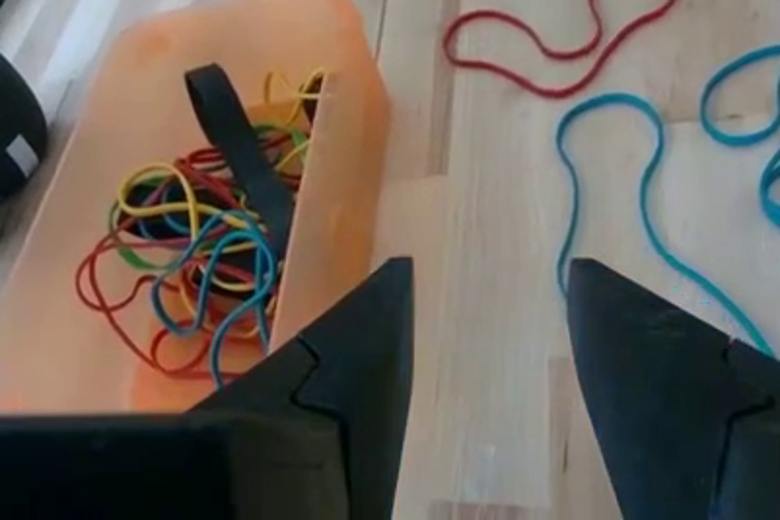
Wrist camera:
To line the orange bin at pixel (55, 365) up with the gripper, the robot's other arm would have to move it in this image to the right.
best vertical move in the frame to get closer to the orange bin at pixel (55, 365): down
